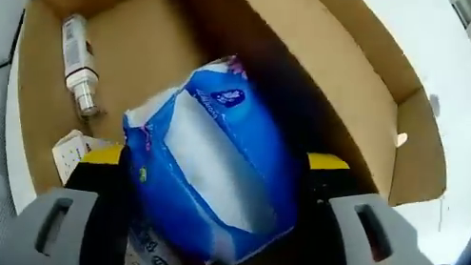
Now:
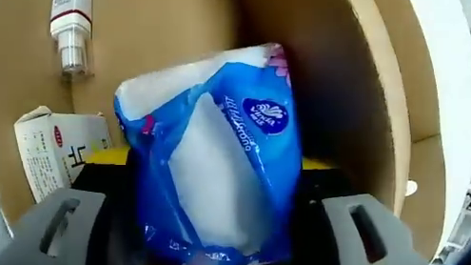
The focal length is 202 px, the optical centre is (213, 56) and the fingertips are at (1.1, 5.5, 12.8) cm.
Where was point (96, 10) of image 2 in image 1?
[99, 66]
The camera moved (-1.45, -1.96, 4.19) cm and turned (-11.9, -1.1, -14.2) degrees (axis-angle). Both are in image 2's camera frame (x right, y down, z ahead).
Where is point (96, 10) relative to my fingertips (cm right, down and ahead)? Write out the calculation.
Match in image 1: (99, 66)
Lens distortion: too large to triangulate
Depth by eye ≈ 14.0 cm
Right of the camera ≈ -9.5 cm
Down from the camera ≈ -3.7 cm
From the fingertips = (right, down, depth) - fingertips = (-9.5, -3.7, 14.0) - (1.1, 5.5, 12.8) = (-10.6, -9.2, 1.2) cm
Between the fingers? no
